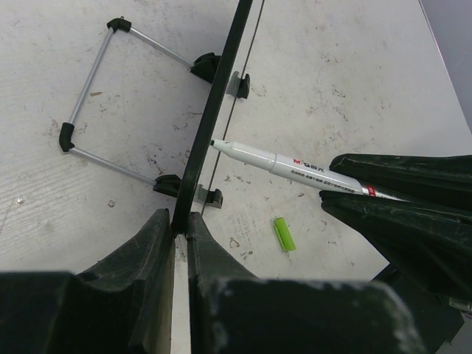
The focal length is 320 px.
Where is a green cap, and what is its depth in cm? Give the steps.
Position in the image: (282, 231)
Opposite edges: (277, 217), (289, 250)
Size in the image = sqrt((289 - 277)**2 + (250 - 217)**2) = 35 px
Physical size ~ 4.1 cm
Distance from the camera = focal length * physical size / size in the image = 320 * 4.1 / 35 = 37.5 cm
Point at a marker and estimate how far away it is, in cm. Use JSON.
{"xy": [289, 167], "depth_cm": 14.6}
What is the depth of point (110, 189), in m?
0.307
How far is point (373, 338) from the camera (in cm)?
3.1
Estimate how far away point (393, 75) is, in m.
0.555
